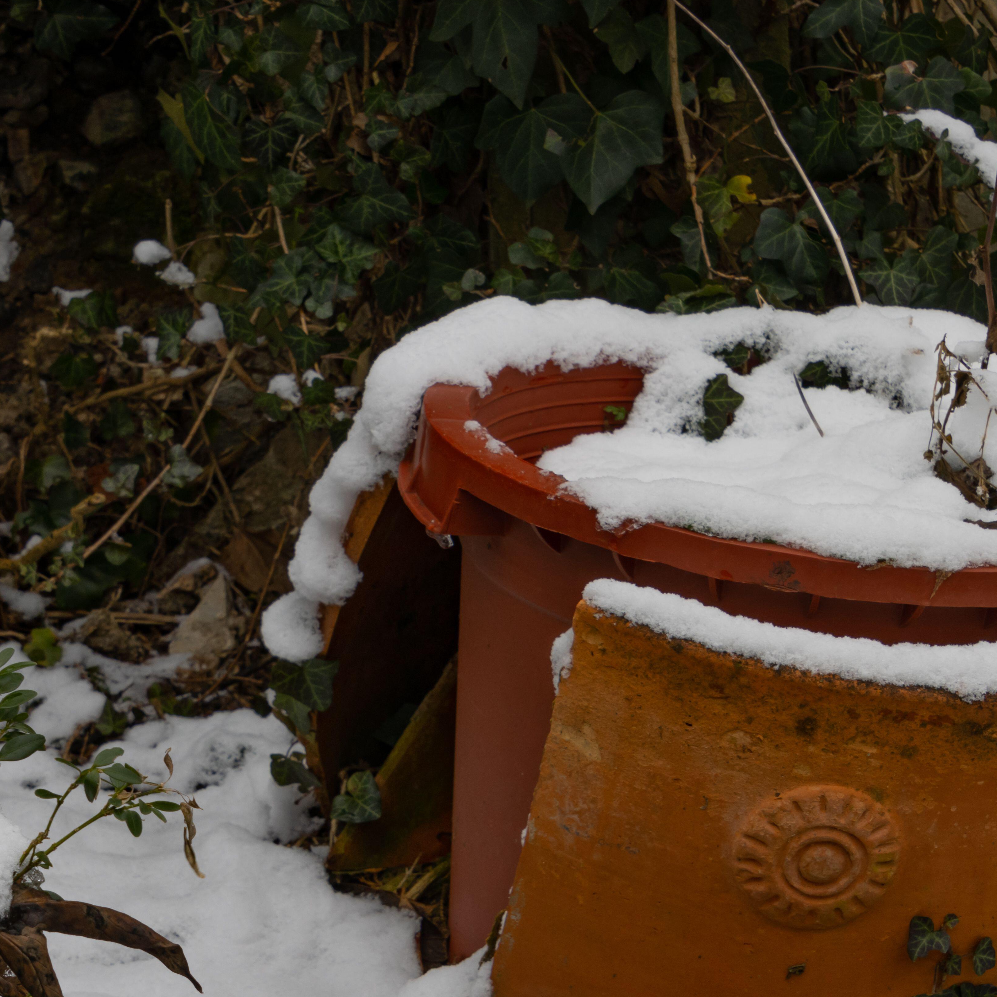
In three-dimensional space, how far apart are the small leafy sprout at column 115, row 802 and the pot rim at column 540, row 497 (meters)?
About 0.246 m.
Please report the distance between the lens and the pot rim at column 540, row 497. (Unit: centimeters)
About 94.7 cm.
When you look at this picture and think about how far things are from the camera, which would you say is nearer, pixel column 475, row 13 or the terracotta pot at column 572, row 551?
The terracotta pot at column 572, row 551.
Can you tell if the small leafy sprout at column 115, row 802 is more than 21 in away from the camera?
Yes.
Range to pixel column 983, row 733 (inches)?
About 35.7 in.
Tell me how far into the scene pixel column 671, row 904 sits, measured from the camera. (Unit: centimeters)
About 95.5 cm.
